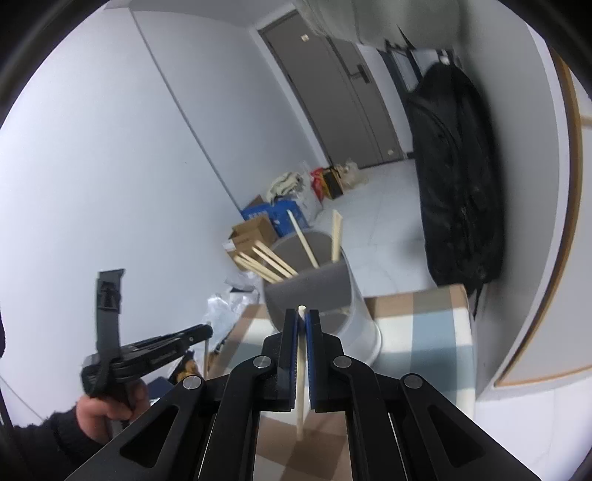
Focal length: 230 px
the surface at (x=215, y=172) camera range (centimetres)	128
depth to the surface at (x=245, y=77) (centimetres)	152
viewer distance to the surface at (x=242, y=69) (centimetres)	148
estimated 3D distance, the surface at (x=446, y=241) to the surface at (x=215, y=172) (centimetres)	133
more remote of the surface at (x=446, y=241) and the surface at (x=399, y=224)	surface at (x=399, y=224)
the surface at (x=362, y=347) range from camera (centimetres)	26
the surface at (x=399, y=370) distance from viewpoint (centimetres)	25
